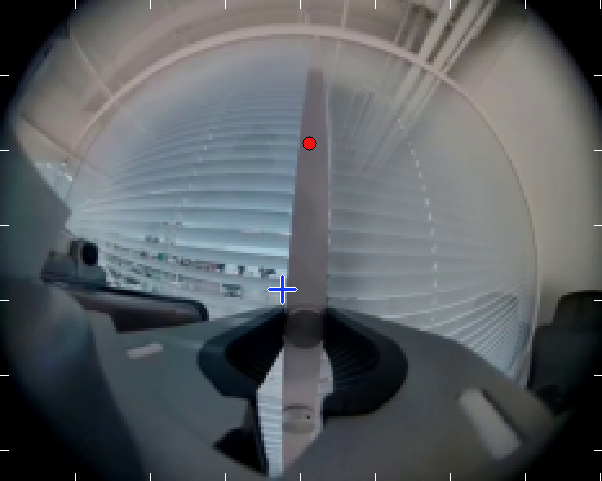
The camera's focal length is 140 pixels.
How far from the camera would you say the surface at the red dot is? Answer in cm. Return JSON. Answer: {"result_cm": 11.9}
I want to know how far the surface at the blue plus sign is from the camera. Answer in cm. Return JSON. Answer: {"result_cm": 14.5}
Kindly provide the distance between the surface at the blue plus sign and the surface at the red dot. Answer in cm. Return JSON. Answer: {"result_cm": 14.9}
